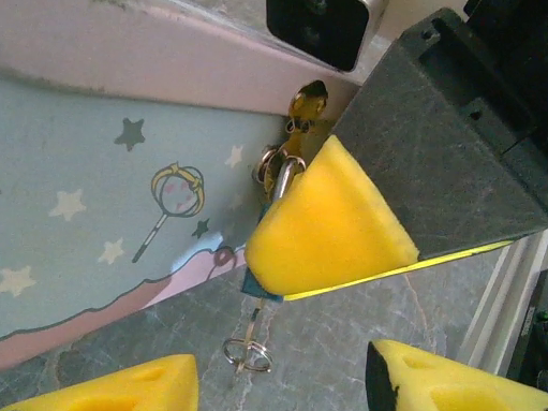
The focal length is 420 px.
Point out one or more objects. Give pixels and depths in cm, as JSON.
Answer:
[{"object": "padlock", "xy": [250, 282], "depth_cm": 10.8}]

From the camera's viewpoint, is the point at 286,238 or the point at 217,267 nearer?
the point at 286,238

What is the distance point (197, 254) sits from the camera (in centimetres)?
11.5

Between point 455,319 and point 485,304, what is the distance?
0.054 m

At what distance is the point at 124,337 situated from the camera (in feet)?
0.629

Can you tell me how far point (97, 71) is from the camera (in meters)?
0.063

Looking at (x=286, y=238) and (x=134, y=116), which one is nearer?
(x=134, y=116)

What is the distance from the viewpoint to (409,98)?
0.325 feet

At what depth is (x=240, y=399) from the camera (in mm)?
206

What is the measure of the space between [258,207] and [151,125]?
0.056 metres

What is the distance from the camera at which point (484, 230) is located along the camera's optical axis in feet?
0.298

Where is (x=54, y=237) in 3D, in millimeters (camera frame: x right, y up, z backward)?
(-40, -6, -76)

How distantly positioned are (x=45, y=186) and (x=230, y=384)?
0.166 m

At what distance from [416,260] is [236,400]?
5.90 inches

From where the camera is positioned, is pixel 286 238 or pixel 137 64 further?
pixel 286 238

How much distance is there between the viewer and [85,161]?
74 mm

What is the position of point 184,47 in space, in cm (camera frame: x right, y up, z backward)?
(-1.5, 2.7, -7.2)

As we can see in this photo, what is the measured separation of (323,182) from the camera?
3.78 inches
